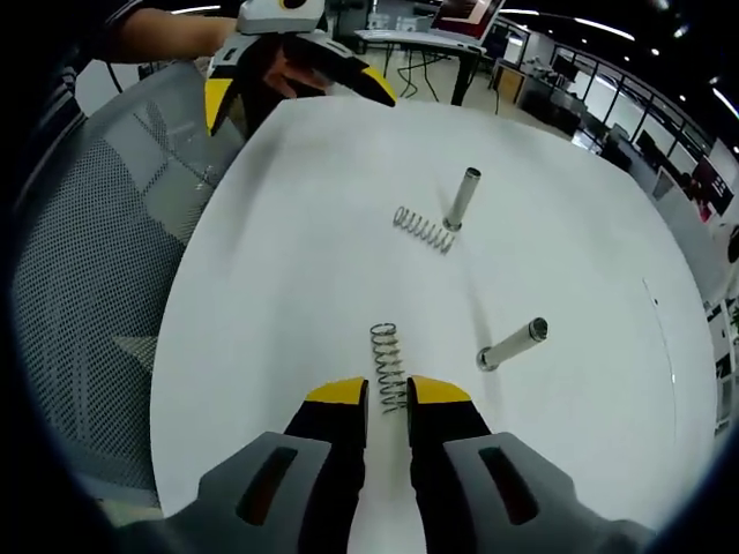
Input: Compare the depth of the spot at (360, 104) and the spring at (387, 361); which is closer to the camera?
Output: the spring at (387, 361)
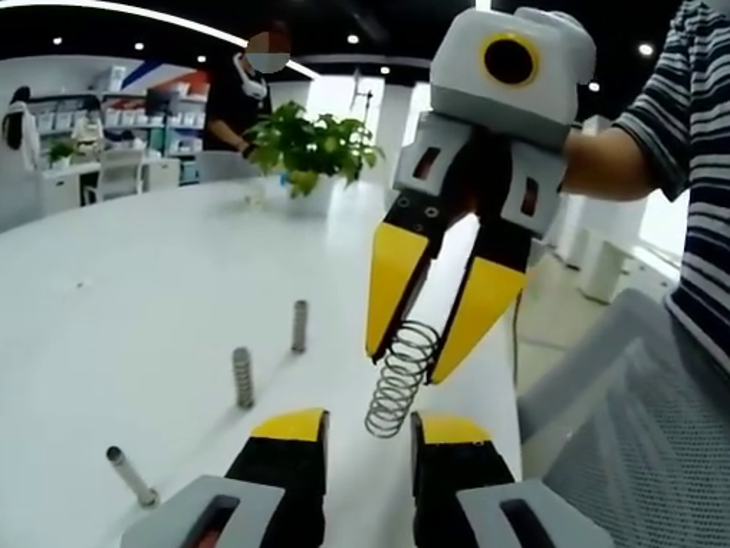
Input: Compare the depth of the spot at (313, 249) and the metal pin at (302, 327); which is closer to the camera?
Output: the metal pin at (302, 327)
